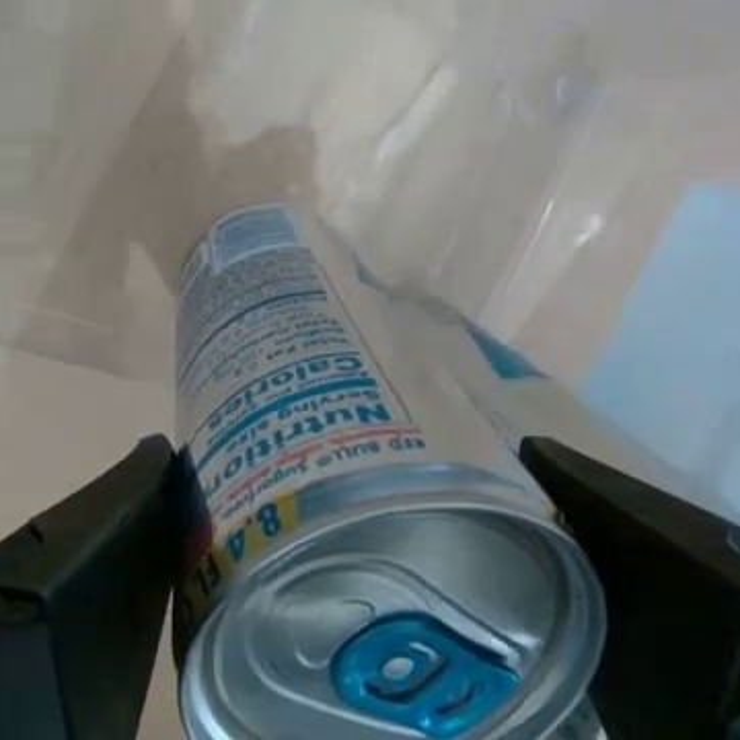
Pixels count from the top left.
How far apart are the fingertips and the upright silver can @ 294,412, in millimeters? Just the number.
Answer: 25
